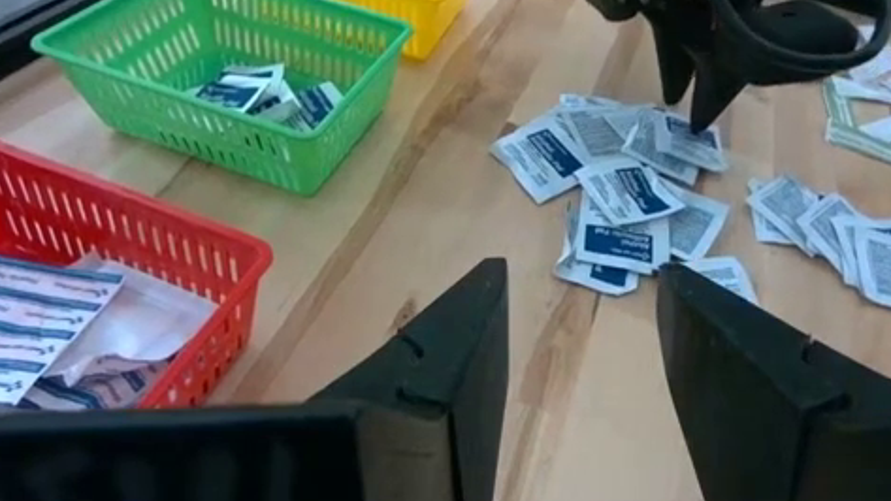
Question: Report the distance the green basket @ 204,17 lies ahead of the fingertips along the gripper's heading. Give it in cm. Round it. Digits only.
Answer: 29

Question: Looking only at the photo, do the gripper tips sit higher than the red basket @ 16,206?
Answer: no

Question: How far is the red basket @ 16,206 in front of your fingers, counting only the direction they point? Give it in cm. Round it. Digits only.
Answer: 14

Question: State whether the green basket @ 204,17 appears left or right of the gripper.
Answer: left

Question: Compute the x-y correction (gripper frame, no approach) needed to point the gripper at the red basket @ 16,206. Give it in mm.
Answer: left 230, then down 42

